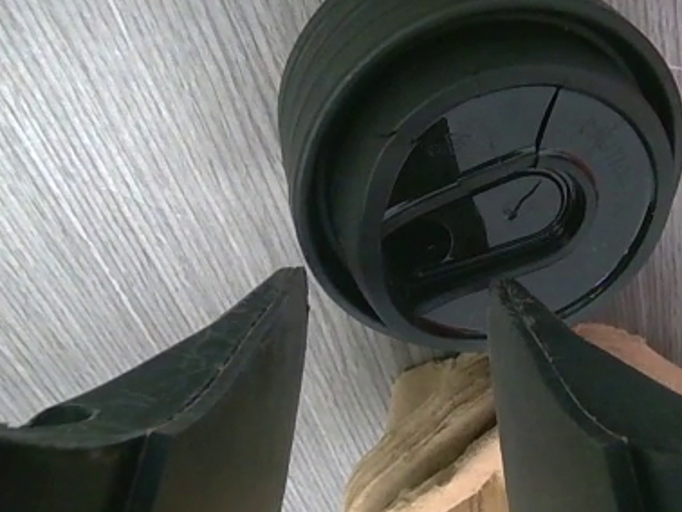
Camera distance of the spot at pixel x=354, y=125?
0.136 metres
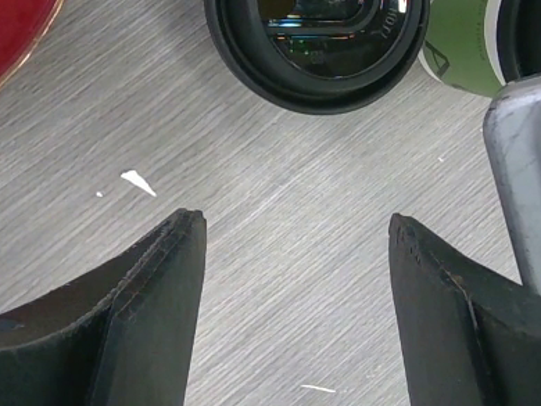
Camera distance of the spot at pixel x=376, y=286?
0.358 metres
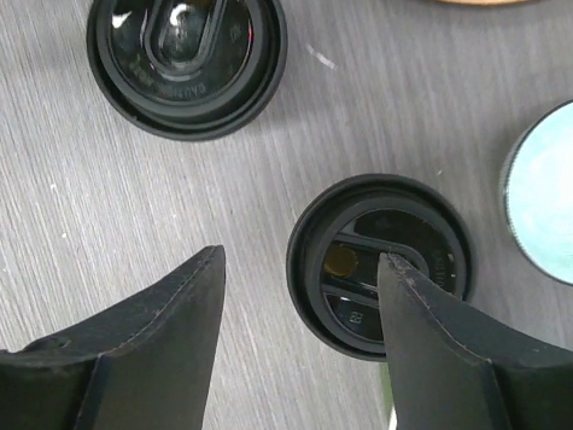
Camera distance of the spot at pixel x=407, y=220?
0.206 metres
